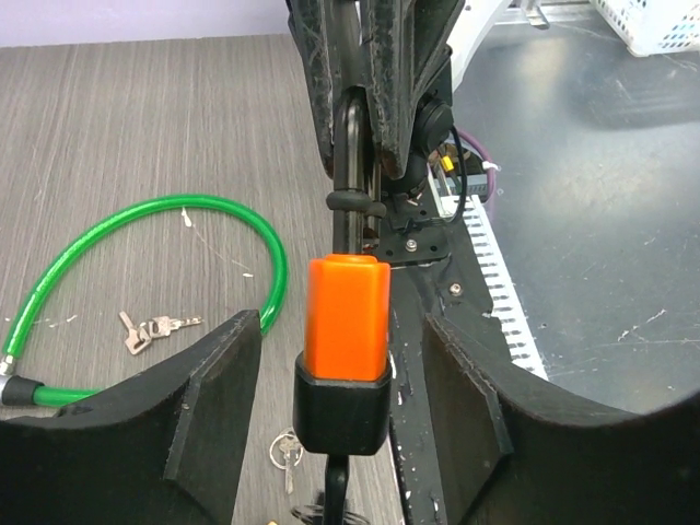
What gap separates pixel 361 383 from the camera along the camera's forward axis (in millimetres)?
97

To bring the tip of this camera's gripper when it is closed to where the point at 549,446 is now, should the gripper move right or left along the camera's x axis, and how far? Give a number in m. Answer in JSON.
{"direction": "right", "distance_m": 0.028}

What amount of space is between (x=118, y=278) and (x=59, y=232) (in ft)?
0.261

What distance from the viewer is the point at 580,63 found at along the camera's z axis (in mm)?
586

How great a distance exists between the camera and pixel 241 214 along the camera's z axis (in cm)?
43.2

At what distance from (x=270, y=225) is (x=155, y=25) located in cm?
35.1

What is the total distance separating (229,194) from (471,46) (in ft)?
0.821

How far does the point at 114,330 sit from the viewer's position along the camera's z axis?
0.375 meters

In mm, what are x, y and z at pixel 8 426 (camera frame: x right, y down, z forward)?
(-32, 15, 43)

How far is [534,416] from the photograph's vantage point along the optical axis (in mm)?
65

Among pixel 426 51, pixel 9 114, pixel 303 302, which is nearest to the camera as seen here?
pixel 426 51

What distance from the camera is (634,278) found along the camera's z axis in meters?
0.420

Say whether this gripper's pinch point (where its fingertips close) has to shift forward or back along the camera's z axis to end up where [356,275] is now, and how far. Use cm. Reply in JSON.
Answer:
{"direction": "back", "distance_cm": 5.0}

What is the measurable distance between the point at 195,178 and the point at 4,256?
0.177m

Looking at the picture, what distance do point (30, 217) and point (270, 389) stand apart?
28.3cm

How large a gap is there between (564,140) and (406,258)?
245 millimetres

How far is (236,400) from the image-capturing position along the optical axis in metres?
0.117

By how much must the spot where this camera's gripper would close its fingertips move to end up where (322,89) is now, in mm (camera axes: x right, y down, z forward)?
(-3, -59, -39)

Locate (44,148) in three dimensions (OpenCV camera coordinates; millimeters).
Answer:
(-312, -116, 477)

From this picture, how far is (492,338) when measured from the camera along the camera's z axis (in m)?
0.381

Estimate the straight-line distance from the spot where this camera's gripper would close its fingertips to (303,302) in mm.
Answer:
250

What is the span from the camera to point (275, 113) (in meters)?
0.519

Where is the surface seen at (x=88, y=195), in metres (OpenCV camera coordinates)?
(-0.250, -0.064, 0.447)

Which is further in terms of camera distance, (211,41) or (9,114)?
(211,41)

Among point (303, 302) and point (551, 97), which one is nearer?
point (303, 302)

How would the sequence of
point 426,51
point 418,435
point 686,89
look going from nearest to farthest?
point 426,51 → point 418,435 → point 686,89

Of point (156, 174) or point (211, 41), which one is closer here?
point (156, 174)
